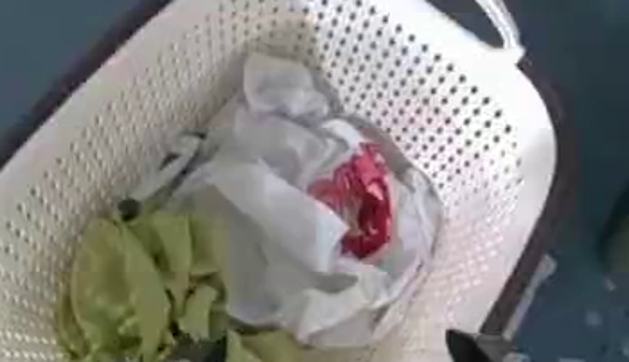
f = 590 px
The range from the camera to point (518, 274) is forty-one centimetres.
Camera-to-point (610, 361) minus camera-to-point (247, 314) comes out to thirteen centimetres.
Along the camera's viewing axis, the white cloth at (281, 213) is fifty-one centimetres out.
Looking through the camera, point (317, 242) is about fifty-one centimetres away.
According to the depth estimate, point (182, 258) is forty-nine centimetres from the camera.
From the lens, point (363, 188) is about fifty-four centimetres away.
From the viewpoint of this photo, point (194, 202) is fifty-two centimetres away.
